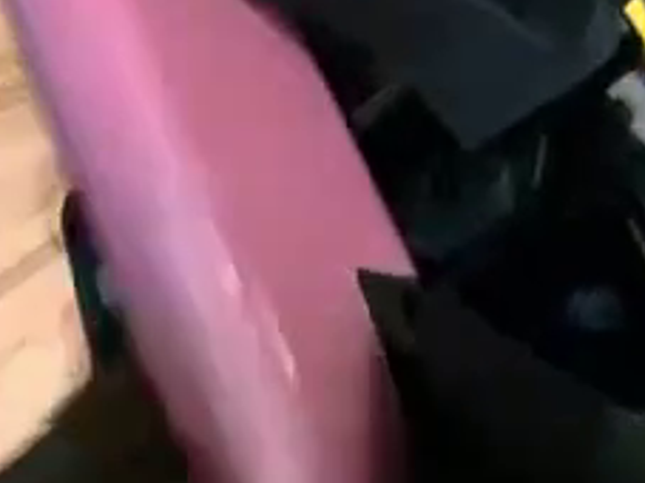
**Question:** Estimate the distance between the camera and pixel x=450, y=103.
**Answer:** 14.1 cm

**Question:** Estimate the distance between the camera and pixel x=58, y=271.
**Answer:** 47.7 cm

**Question:** Estimate the distance between the camera and pixel x=132, y=234.
**Answer:** 7.6 cm

**Question:** Estimate the distance between the camera and pixel x=132, y=95.
**Answer:** 7.8 cm

**Question:** Estimate the distance between the camera and pixel x=237, y=265.
**Answer:** 7.7 cm

**Question:** Estimate the distance between the camera and pixel x=18, y=149.
**Answer:** 38.8 cm

